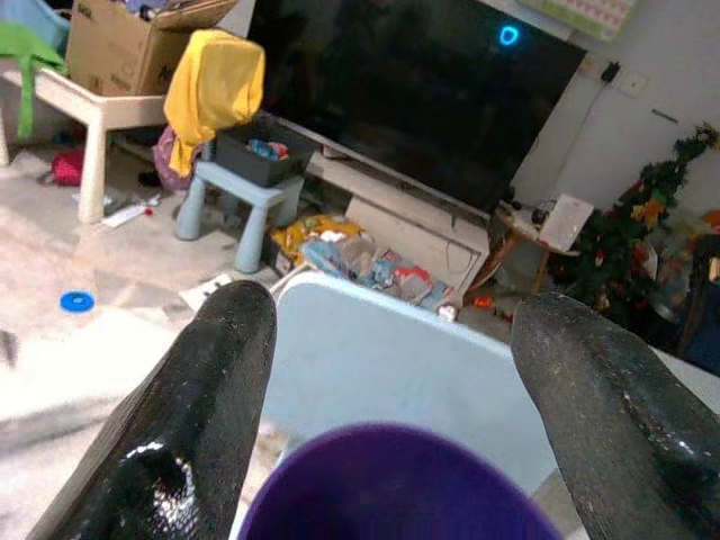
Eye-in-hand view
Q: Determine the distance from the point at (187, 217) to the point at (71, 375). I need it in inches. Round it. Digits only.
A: 26
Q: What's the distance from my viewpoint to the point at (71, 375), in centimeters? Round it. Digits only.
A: 100
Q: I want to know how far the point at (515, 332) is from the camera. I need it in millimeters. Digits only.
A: 107
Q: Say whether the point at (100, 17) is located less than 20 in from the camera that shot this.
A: No
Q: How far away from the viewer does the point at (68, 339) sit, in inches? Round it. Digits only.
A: 42
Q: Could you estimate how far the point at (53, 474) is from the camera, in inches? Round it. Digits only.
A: 33
